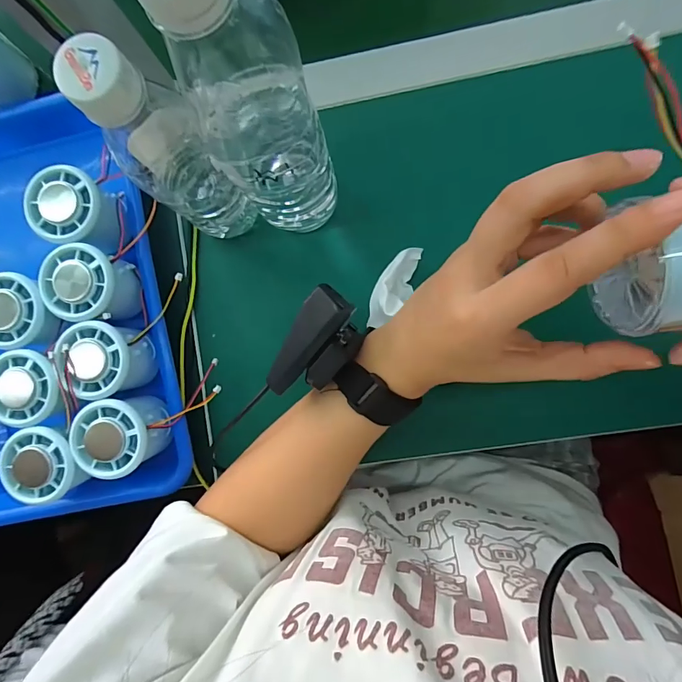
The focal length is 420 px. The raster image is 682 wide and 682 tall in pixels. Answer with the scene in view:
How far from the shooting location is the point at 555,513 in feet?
1.281

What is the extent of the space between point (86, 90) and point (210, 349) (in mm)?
207

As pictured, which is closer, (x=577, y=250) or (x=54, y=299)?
(x=577, y=250)

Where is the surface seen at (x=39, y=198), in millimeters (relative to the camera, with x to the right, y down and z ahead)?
(-218, -103, 302)

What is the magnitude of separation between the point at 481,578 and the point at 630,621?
2.87 inches

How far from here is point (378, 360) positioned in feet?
0.839

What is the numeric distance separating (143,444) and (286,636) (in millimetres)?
166

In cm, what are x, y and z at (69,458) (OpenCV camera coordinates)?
(-19.5, 8.4, 30.1)

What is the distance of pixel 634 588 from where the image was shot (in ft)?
0.776

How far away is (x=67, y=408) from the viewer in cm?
30.5

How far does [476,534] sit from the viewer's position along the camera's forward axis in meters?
0.283

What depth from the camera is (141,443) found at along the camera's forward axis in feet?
0.979

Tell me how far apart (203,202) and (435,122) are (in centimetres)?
19.7

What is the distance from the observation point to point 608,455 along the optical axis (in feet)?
1.920

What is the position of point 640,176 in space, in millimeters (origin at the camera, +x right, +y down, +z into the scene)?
(110, -60, 154)

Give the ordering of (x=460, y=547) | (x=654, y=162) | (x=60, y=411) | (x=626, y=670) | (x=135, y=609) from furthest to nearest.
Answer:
(x=60, y=411), (x=460, y=547), (x=135, y=609), (x=626, y=670), (x=654, y=162)

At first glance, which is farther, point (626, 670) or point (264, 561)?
point (264, 561)

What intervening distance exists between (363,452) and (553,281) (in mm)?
183

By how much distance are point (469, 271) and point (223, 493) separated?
22.0cm

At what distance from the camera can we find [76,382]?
30.0 centimetres

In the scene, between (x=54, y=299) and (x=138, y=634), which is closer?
(x=138, y=634)

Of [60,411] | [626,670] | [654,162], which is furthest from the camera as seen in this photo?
[60,411]

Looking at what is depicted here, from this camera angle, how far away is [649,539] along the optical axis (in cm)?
54.0
